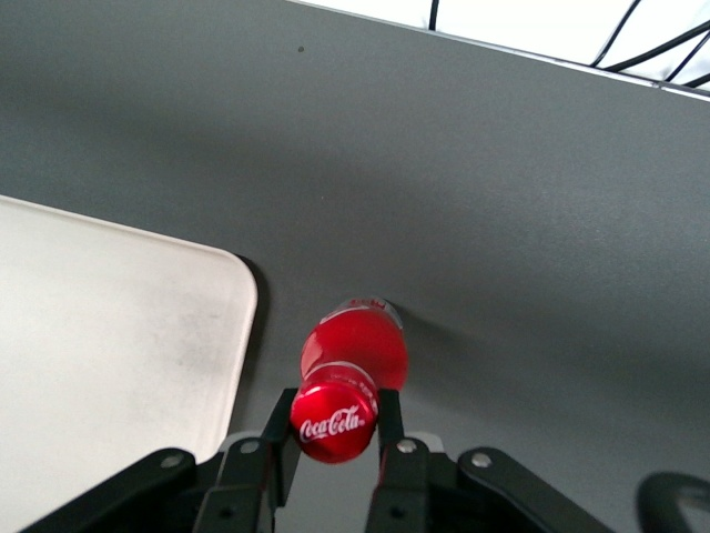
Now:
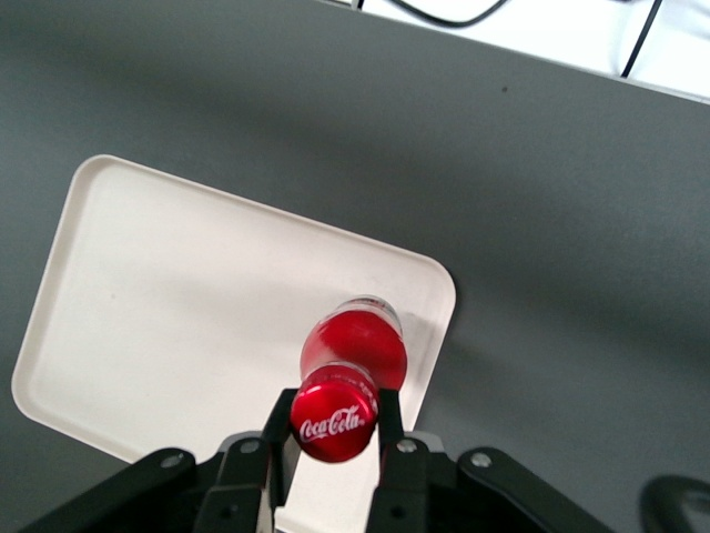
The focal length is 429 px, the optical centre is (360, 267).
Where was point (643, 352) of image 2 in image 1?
[470, 338]
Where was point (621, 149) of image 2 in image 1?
[432, 111]
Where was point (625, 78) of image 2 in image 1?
[431, 30]
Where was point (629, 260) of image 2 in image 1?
[448, 236]
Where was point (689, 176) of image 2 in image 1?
[504, 137]
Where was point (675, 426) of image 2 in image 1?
[506, 416]
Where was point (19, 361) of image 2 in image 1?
out of view
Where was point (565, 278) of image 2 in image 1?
[380, 261]
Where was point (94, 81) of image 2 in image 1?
out of view
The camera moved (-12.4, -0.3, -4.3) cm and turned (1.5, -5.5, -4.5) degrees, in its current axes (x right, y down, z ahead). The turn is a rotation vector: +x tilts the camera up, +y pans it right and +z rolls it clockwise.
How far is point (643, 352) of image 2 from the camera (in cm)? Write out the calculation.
Match in image 1: (470, 338)
Lens distortion: small
With the camera's turn undone = (470, 338) rotated by (-1.5, 5.5, 4.5) degrees = (509, 362)
Shift in x = 509 - 643 = -134 px
Pixels from centre = 509 - 360 = 149 px
Depth = (focal length * move right - pixels from centre * move ahead) / shift = (429 * (-12.4) - 149 * (-4.3)) / (-134) = (-5319.6 - (-640.7)) / (-134) = -4678.9 / (-134) = 34.9 cm
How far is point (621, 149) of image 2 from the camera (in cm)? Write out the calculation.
Match in image 1: (432, 111)
Lens distortion: small
With the camera's turn undone = (432, 111) rotated by (-1.5, 5.5, 4.5) degrees = (486, 128)
Shift in x = 486 - 621 = -135 px
Pixels from centre = 486 - 360 = 126 px
Depth = (focal length * move right - pixels from centre * move ahead) / shift = (429 * (-12.4) - 126 * (-4.3)) / (-135) = (-5319.6 - (-541.8)) / (-135) = -4777.8 / (-135) = 35.4 cm
